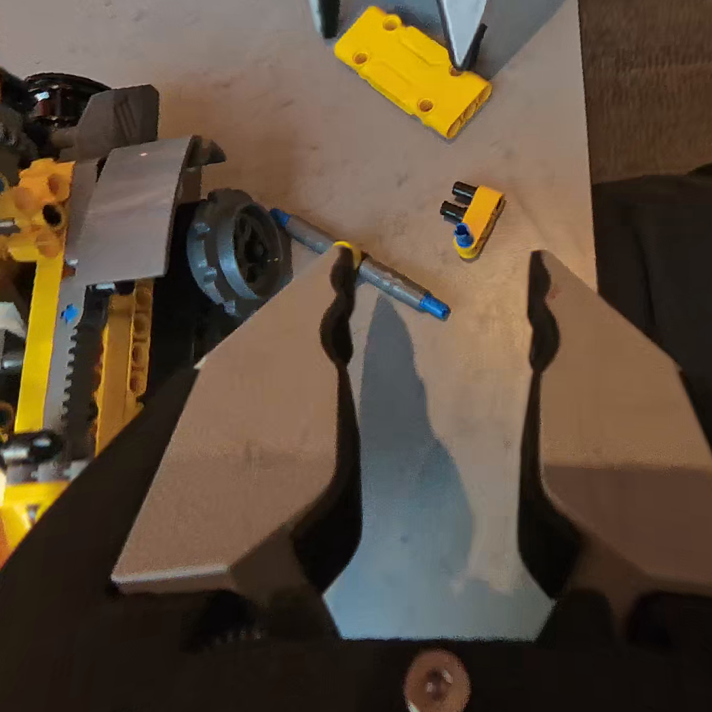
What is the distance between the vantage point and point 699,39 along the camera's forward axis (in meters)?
0.766

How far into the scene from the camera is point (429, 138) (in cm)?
18.2

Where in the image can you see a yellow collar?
[343,245]

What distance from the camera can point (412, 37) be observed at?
181mm

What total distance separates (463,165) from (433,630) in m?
0.144

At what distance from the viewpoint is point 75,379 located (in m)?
0.149

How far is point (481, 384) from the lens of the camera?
0.166 m

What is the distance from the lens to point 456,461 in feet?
0.546

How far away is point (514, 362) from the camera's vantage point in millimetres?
164

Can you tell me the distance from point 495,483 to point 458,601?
1.35 inches

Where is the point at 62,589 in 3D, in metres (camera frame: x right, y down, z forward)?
(-0.031, 0.025, 0.070)

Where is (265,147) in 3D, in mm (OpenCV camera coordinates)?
(-31, -79, 204)

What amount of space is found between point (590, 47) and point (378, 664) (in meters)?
1.030

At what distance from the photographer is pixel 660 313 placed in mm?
250
